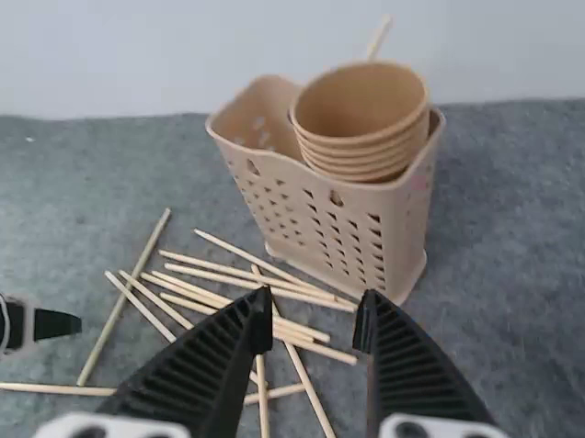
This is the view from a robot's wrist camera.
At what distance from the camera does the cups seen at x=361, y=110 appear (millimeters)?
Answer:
281 millimeters
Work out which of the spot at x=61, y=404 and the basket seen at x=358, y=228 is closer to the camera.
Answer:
The basket seen at x=358, y=228
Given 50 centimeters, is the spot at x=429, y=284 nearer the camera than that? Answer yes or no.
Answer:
Yes
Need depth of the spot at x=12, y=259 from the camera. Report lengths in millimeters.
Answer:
499 millimeters
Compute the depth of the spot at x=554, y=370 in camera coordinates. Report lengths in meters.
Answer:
0.285 meters
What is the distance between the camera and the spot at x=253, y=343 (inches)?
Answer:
4.5 inches
